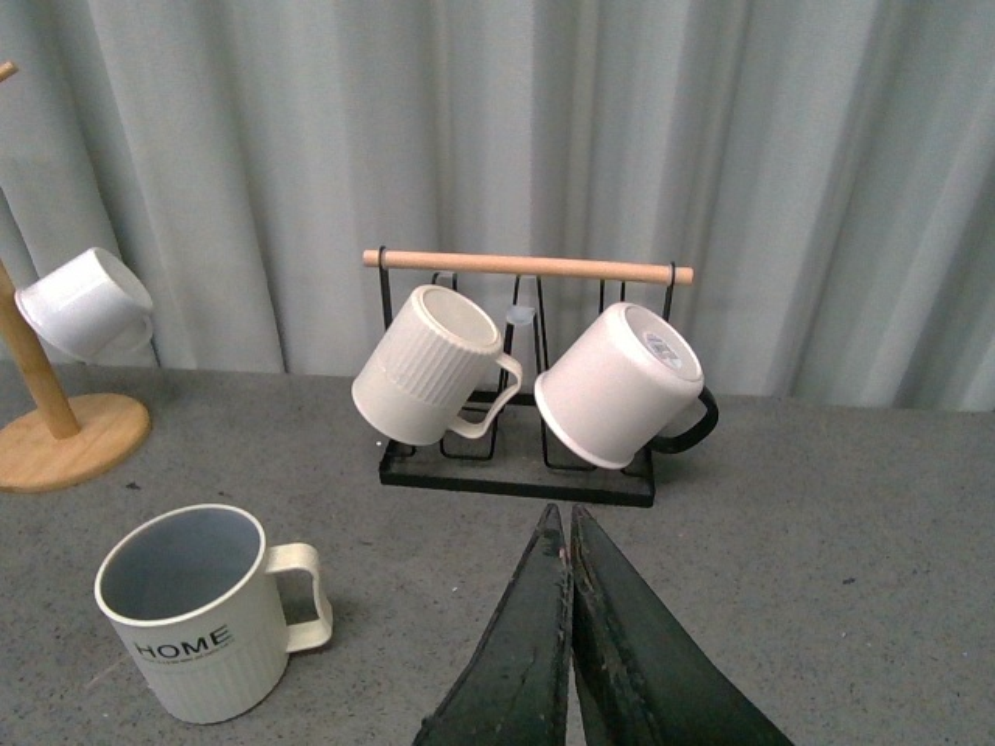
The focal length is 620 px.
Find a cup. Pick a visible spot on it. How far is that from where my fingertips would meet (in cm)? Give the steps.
Where the fingertips would meet: pixel (547, 519), depth ≈ 10.0 cm
Cup: pixel (201, 614), depth ≈ 29.4 cm
Forward = object depth − fingertip depth = 29.4 − 10.0 = 19.4 cm
Right of the fingertips ≈ -15.0 cm
Down from the fingertips ≈ 9.0 cm
Total distance = √(forward² + right² + down²) = √(19.4² + (-15.0)² + 9.0²) = 26.1 cm
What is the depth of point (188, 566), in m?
0.358
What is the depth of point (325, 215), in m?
0.577
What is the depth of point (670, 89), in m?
0.500
